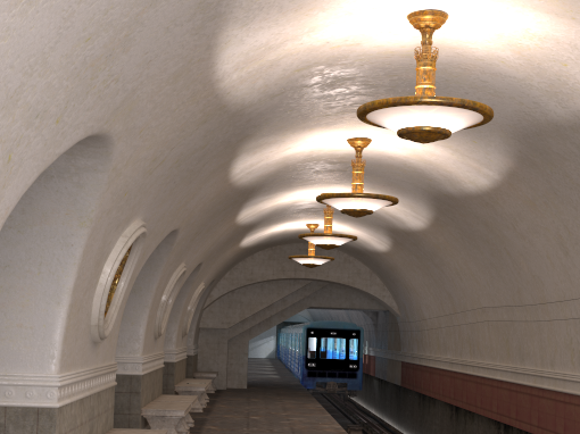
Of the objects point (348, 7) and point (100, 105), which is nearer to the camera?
point (100, 105)

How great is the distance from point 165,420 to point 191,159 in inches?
213

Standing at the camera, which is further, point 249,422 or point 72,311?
point 249,422

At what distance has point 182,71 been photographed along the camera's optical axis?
6.82 metres

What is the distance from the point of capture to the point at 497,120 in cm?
1008

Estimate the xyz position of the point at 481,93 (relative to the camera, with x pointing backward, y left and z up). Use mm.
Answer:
(-9453, -1784, 1143)

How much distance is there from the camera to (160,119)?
7.49 m

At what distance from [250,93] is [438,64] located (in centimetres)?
166

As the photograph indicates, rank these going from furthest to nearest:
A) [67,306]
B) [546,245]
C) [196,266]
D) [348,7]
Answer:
[196,266] → [546,245] → [67,306] → [348,7]

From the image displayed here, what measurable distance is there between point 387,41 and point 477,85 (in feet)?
4.56

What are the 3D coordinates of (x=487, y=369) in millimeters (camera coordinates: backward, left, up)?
(-17219, -3406, -2639)

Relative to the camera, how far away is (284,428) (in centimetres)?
1686

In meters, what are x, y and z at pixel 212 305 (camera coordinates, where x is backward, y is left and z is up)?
(-27.30, 2.11, -2.40)

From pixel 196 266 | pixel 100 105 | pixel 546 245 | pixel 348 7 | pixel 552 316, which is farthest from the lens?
pixel 196 266

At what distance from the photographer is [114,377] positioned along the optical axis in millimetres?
11021

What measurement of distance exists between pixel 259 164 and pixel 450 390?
9537 mm

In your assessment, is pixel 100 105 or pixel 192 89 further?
pixel 192 89

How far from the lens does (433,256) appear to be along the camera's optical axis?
61.3 ft

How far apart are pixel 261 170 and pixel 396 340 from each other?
53.1ft

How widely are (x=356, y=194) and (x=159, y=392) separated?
644cm

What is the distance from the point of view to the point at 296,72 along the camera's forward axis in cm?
865

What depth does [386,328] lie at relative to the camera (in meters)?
30.8

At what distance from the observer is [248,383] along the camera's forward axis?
31539 millimetres
